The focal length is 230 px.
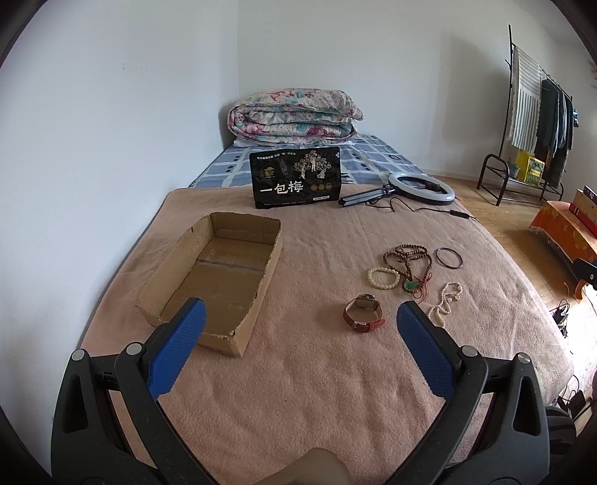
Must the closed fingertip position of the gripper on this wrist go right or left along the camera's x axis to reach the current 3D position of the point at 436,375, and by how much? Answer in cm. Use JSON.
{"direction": "right", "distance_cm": 5.4}

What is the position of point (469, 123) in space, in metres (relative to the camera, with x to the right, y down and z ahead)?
(1.570, -1.034, 1.505)

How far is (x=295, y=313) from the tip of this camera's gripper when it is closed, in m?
0.225

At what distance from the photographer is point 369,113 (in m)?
1.546

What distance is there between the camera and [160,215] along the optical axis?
56.4 centimetres

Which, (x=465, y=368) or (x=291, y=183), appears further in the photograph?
(x=291, y=183)

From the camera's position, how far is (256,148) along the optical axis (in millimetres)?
1176

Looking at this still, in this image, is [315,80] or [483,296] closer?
[483,296]

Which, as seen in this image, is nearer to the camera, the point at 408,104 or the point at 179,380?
the point at 179,380

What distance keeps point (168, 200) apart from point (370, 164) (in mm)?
829

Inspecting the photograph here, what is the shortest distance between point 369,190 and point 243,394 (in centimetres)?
58.8

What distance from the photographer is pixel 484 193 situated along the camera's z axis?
1.593m

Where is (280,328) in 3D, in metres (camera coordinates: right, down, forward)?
(-0.028, 0.136, 0.317)

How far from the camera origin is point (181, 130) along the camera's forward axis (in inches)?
27.37

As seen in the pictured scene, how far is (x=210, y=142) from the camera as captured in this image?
3.265ft

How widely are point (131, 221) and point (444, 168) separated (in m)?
2.306

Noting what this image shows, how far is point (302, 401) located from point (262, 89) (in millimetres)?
1756

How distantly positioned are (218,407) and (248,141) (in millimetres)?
1228

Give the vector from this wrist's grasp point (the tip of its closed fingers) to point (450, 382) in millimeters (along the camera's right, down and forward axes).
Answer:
(54, 18, -74)

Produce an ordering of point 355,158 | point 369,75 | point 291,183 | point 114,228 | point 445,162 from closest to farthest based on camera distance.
point 114,228 < point 291,183 < point 355,158 < point 369,75 < point 445,162

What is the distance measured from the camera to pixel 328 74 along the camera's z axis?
1.368 metres

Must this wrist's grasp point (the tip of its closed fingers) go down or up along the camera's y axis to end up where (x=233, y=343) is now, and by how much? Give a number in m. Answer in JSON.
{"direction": "down", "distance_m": 0.093}

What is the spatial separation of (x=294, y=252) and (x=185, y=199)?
0.404 meters

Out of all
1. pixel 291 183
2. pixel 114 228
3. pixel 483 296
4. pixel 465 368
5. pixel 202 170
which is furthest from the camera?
pixel 202 170

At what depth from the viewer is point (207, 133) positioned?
94.9cm

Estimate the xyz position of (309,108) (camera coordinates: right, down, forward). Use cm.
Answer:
(5.2, -66.9, 108.1)

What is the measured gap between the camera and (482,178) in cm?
157.7
